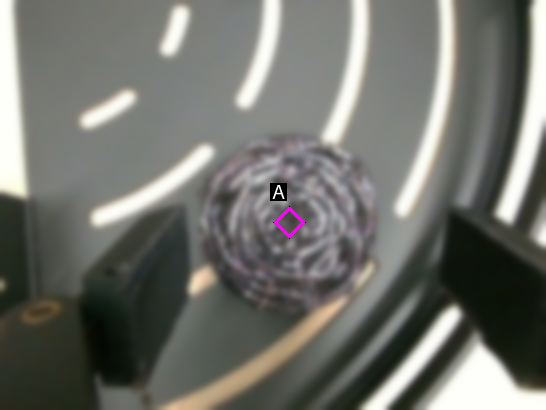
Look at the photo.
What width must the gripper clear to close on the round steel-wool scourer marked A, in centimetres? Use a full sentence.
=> To grasp the round steel-wool scourer marked A, the gripper must open about 5.4 cm.
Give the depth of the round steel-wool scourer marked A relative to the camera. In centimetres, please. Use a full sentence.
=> The picture puts the round steel-wool scourer marked A at a depth of 11.0 cm.
